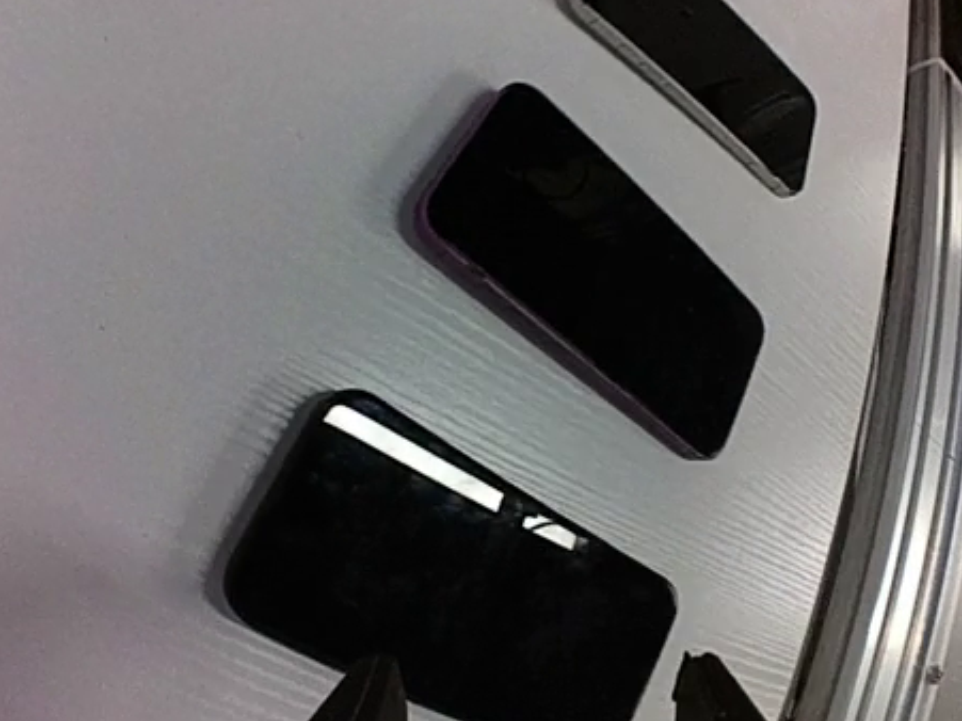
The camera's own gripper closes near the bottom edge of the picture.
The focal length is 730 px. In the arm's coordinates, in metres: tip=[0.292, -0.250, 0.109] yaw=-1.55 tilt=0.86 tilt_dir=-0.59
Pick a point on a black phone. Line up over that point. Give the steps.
Black phone: pixel (449, 581)
Going straight down, the gripper lands at: (317, 592)
Offset right in the image ≈ 0.040 m
Offset up in the image ≈ 0.002 m
Image right, in the arm's axes = (cos(yaw), sin(yaw)) = (cos(-1.55), sin(-1.55)) = (0.021, -1.000)
Image up, in the arm's axes = (-sin(yaw), cos(yaw)) = (1.000, 0.021)
Move = offset right × image right + offset up × image up = 0.040 × (0.021, -1.000) + 0.002 × (1.000, 0.021) = (0.003, -0.040) m
New position = tip + move = (0.292, -0.250) + (0.003, -0.040) = (0.295, -0.290) m
Distance to move = √(0.003² + (-0.040)²) = 0.040 m
Lined up already (within 0.02 m)? 0.040 ≥ 0.02, so no
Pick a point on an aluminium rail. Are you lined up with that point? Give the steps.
Aluminium rail: pixel (928, 395)
Going straight down, the gripper lands at: (317, 592)
Offset right in the image ≈ 0.322 m
Offset up in the image ≈ 0.072 m
Image right, in the arm's axes = (cos(yaw), sin(yaw)) = (cos(-1.55), sin(-1.55)) = (0.021, -1.000)
Image up, in the arm's axes = (-sin(yaw), cos(yaw)) = (1.000, 0.021)
Move = offset right × image right + offset up × image up = 0.322 × (0.021, -1.000) + 0.072 × (1.000, 0.021) = (0.079, -0.320) m
New position = tip + move = (0.292, -0.250) + (0.079, -0.320) = (0.371, -0.570) m
Distance to move = √(0.079² + (-0.320)²) = 0.330 m
Lined up (within 0.02 m)? 0.330 ≥ 0.02, so no
